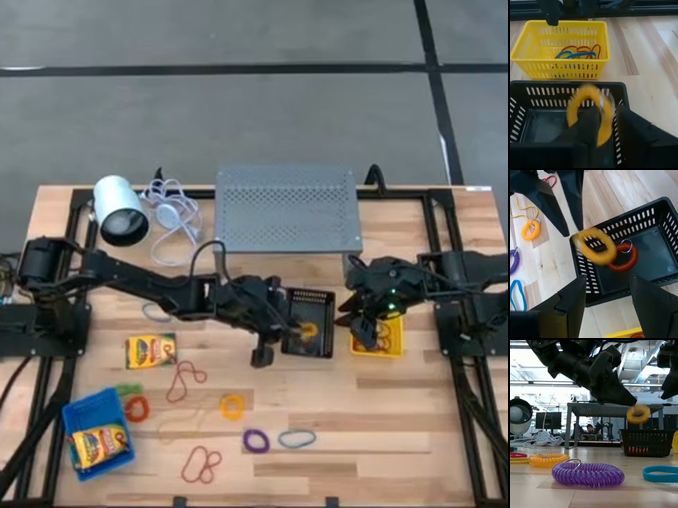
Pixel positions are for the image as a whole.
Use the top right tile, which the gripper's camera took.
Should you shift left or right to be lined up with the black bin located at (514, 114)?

left

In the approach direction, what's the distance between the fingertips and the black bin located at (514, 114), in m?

0.078

